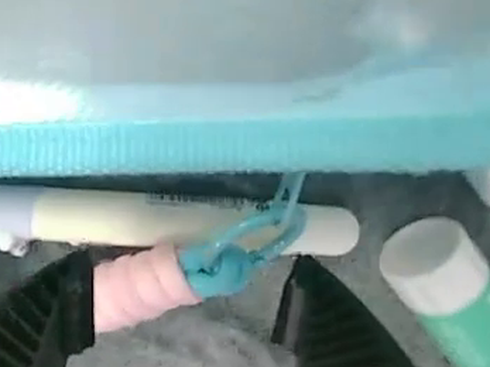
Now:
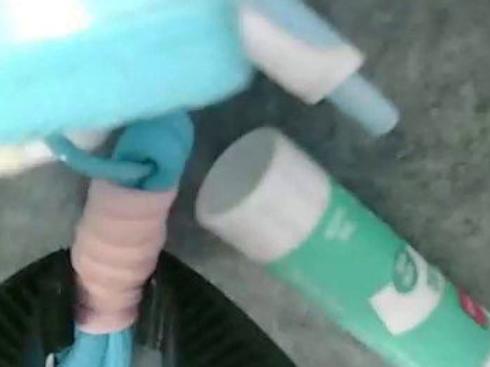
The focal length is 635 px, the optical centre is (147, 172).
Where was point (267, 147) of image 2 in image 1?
[452, 233]
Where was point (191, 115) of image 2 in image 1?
[385, 200]
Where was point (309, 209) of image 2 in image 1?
[480, 281]
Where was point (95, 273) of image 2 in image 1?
hidden
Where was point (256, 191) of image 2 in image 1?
[450, 260]
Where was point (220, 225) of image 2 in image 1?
[413, 283]
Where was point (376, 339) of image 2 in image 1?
out of view
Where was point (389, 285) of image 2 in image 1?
out of view
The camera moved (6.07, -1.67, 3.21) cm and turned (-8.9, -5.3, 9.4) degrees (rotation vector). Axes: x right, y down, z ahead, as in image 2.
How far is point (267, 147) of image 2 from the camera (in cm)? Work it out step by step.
Same point in image 1: (452, 233)
Lens distortion: small
With the camera's turn undone = (452, 233) rotated by (8.9, 5.3, -9.4) degrees = (527, 77)
Disparity in x = 527 − 267 = 260 px
Pixels from centre = 527 − 147 = 380 px
Depth = (focal length × move right − pixels from centre × move ahead) / disparity = (635 × 6.07 − 380 × 3.21) / 260 = (3854.45 − 1219.8) / 260 = 2634.65 / 260 = 10.1 cm
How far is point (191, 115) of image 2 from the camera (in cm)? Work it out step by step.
Same point in image 1: (385, 200)
Lens distortion: small
With the camera's turn undone = (385, 200) rotated by (8.9, 5.3, -9.4) degrees = (450, 54)
Disparity in x = 450 − 191 = 259 px
Pixels from centre = 450 − 147 = 303 px
Depth = (focal length × move right − pixels from centre × move ahead) / disparity = (635 × 6.07 − 303 × 3.21) / 259 = (3854.45 − 972.63) / 259 = 2881.82 / 259 = 11.1 cm
